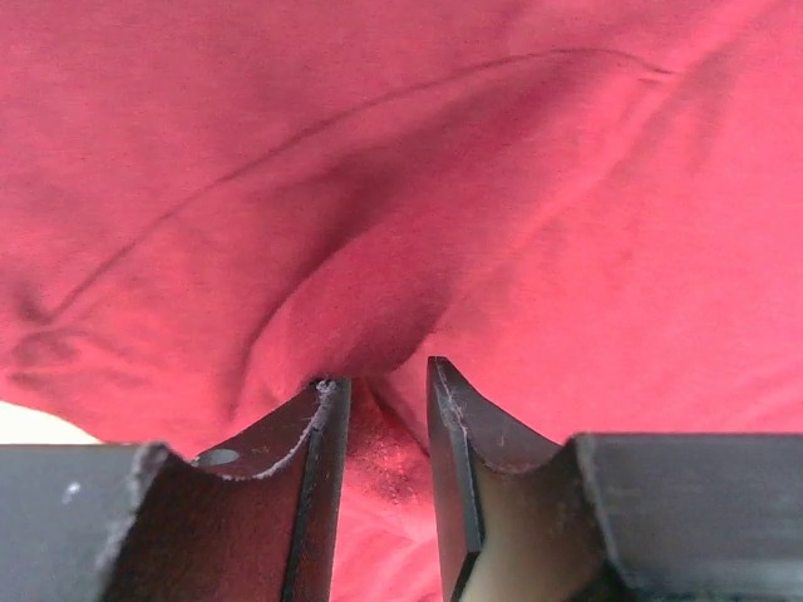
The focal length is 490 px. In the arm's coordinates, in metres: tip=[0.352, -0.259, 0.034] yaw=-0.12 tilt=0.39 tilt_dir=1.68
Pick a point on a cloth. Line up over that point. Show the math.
Cloth: at (264, 197)
Spot straight below the gripper: (395, 342)
Error right in the image: about -0.038 m
Error up in the image: about 0.047 m
Image right, in the arm's axes = (cos(yaw), sin(yaw)) = (cos(-0.12), sin(-0.12)) = (0.993, -0.120)
Image up, in the arm's axes = (-sin(yaw), cos(yaw)) = (0.120, 0.993)
Move = error right * image right + error up * image up = -0.038 * (0.993, -0.120) + 0.047 * (0.120, 0.993) = (-0.032, 0.051) m
Goal = tip + move = (0.352, -0.259) + (-0.032, 0.051) = (0.320, -0.208) m
Distance to move = sqrt((-0.032)^2 + 0.051^2) = 0.060 m
Lined up to begin with (within 0.02 m)? 0.060 >= 0.02, so no
